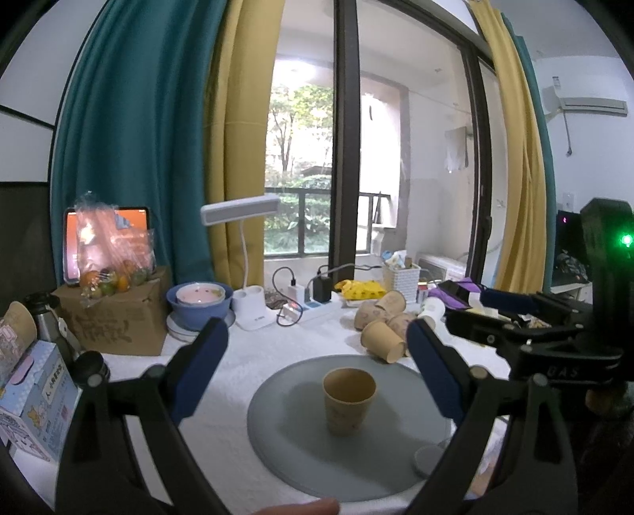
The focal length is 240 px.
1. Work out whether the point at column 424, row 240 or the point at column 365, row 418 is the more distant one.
point at column 424, row 240
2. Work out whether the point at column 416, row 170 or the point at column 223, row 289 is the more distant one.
point at column 416, row 170
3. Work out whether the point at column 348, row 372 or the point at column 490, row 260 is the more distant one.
point at column 490, row 260
